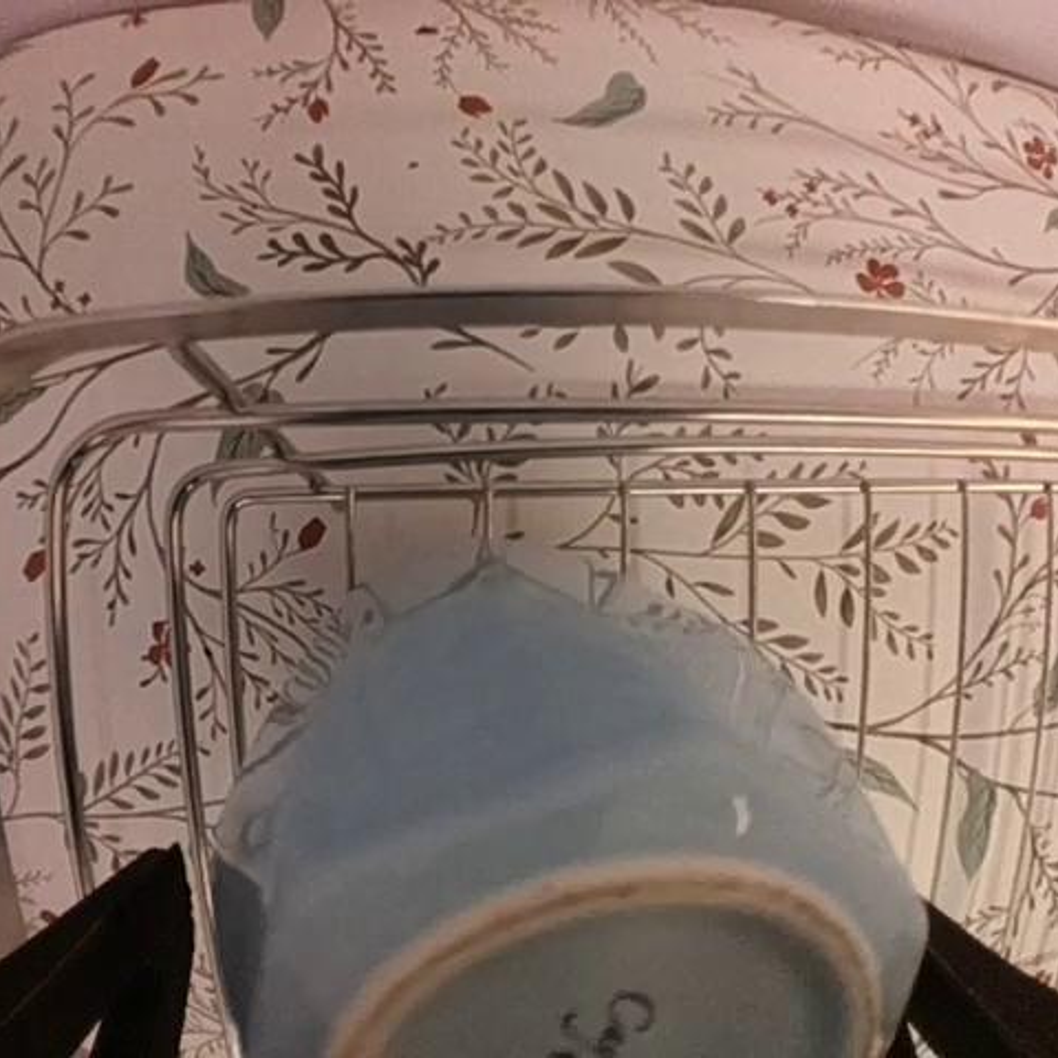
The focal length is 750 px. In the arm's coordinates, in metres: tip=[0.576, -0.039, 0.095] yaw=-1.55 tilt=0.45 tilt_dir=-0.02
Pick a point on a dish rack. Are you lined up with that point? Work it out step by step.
Dish rack: pixel (646, 463)
Going straight down, the gripper lands at: (497, 721)
Error right in the image ≈ 0.038 m
Error up in the image ≈ 0.065 m
Image right, in the arm's axes = (cos(yaw), sin(yaw)) = (cos(-1.55), sin(-1.55)) = (0.021, -1.000)
Image up, in the arm's axes = (-sin(yaw), cos(yaw)) = (1.000, 0.021)
Move = error right × image right + error up × image up = 0.038 × (0.021, -1.000) + 0.065 × (1.000, 0.021) = (0.066, -0.037) m
Goal = tip + move = (0.576, -0.039) + (0.066, -0.037) = (0.642, -0.076) m
Length of the move = √(0.066² + (-0.037)²) = 0.076 m
Lined up (within 0.02 m)? 0.076 ≥ 0.02, so no
